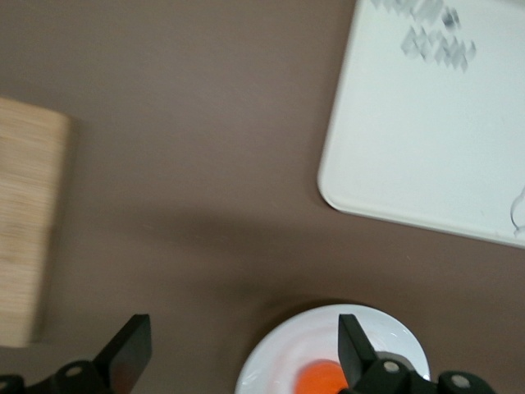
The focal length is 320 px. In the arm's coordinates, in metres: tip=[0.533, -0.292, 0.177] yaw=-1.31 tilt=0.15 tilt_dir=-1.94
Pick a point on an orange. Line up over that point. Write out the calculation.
Orange: at (318, 380)
Spot straight below the gripper: (235, 228)
Error right in the image ≈ 0.088 m
Error up in the image ≈ -0.178 m
Image right, in the arm's axes = (cos(yaw), sin(yaw)) = (cos(-1.31), sin(-1.31)) = (0.258, -0.966)
Image up, in the arm's axes = (-sin(yaw), cos(yaw)) = (0.966, 0.258)
Move = error right × image right + error up × image up = 0.088 × (0.258, -0.966) + (-0.178) × (0.966, 0.258) = (-0.149, -0.131) m
Target = tip + move = (0.533, -0.292) + (-0.149, -0.131) = (0.384, -0.423) m
Length of the move = √((-0.149)² + (-0.131)²) = 0.198 m
Lined up before the move (within 0.02 m)? 0.198 ≥ 0.02, so no
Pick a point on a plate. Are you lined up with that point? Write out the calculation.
Plate: at (279, 367)
Spot straight below the gripper: (235, 228)
Error right in the image ≈ 0.045 m
Error up in the image ≈ -0.165 m
Image right, in the arm's axes = (cos(yaw), sin(yaw)) = (cos(-1.31), sin(-1.31)) = (0.258, -0.966)
Image up, in the arm's axes = (-sin(yaw), cos(yaw)) = (0.966, 0.258)
Move = error right × image right + error up × image up = 0.045 × (0.258, -0.966) + (-0.165) × (0.966, 0.258) = (-0.148, -0.086) m
Target = tip + move = (0.533, -0.292) + (-0.148, -0.086) = (0.385, -0.378) m
Length of the move = √((-0.148)² + (-0.086)²) = 0.171 m
Lined up (within 0.02 m)? 0.171 ≥ 0.02, so no
